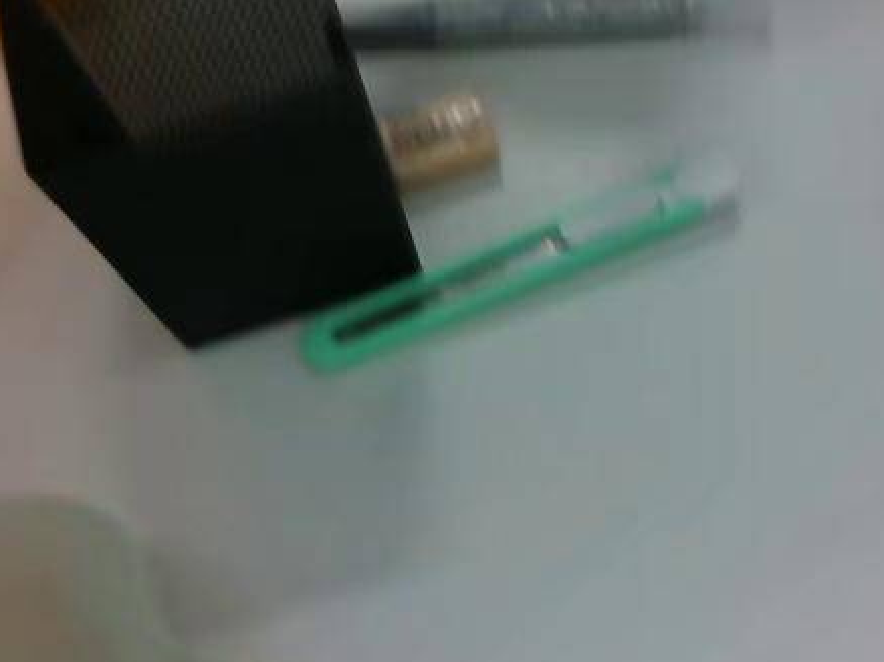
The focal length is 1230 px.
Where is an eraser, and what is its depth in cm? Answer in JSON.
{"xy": [436, 136], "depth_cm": 36.4}
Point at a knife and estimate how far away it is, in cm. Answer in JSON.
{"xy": [523, 267], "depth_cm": 35.4}
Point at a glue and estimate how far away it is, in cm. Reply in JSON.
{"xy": [562, 15], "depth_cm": 38.3}
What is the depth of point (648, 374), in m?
0.336
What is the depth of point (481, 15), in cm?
38.2
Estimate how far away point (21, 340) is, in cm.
37.3
